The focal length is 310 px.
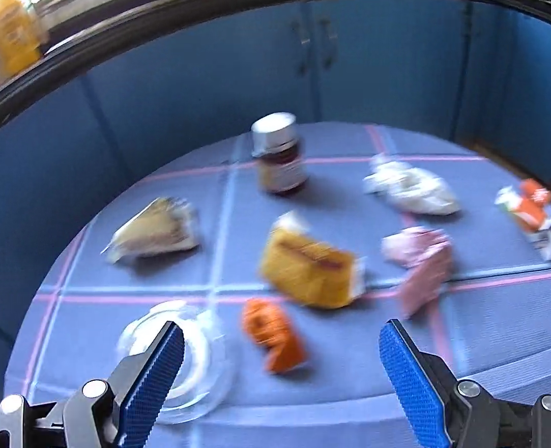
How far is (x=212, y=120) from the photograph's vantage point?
0.48 m

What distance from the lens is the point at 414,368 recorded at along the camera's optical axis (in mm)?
80

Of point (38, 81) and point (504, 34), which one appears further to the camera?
point (504, 34)

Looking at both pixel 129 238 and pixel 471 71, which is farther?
pixel 471 71

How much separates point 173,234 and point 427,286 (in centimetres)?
20.5

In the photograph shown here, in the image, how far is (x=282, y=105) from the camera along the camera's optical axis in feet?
1.79

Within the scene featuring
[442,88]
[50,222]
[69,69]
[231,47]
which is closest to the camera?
[69,69]

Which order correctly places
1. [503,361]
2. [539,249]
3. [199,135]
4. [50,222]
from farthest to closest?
1. [199,135]
2. [50,222]
3. [539,249]
4. [503,361]

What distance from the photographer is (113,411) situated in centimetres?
6.2

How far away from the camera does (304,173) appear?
0.30 meters

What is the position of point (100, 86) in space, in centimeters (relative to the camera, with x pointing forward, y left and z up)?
(34.1, 22.9, 18.6)

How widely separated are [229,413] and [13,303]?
0.47 metres

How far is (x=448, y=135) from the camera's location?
107.0 centimetres

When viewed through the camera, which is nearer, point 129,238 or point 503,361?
point 503,361

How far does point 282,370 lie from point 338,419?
4.7 centimetres

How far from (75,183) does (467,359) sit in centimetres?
49.3

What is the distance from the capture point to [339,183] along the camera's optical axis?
0.30 metres

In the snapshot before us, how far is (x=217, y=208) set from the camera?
29.8cm

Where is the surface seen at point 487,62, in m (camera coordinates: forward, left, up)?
(0.966, -0.877, 0.702)

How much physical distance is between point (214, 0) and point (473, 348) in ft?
1.66

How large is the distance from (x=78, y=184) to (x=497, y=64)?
5.067 feet

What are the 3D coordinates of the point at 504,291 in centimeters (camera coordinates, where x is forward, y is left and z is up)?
(19.3, -17.9, -4.9)

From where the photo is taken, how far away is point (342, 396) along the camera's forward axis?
167 millimetres
